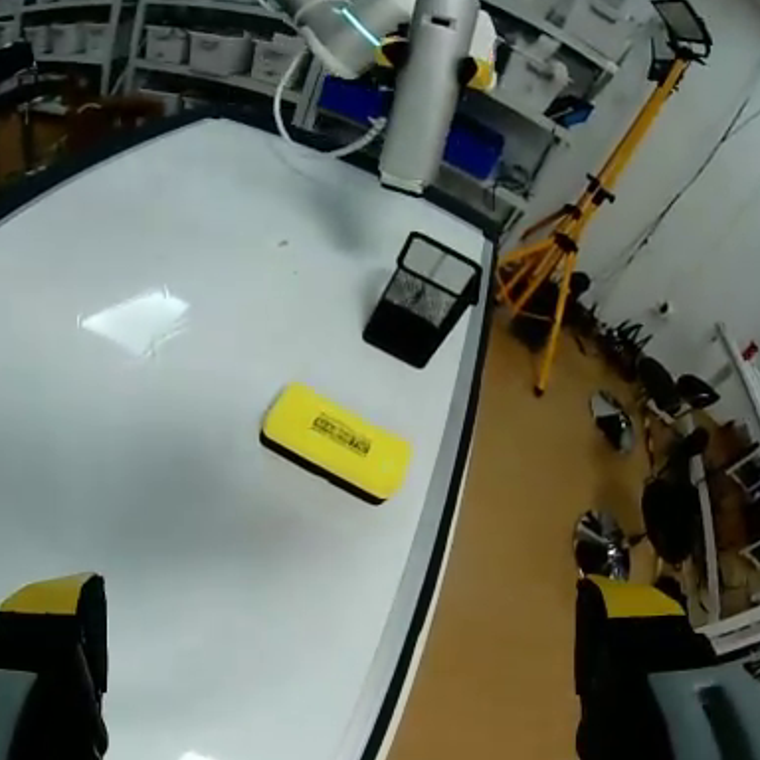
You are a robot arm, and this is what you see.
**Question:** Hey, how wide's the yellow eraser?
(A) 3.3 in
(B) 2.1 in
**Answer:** B

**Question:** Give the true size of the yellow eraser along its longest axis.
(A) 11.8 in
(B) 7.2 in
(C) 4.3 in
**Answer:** C

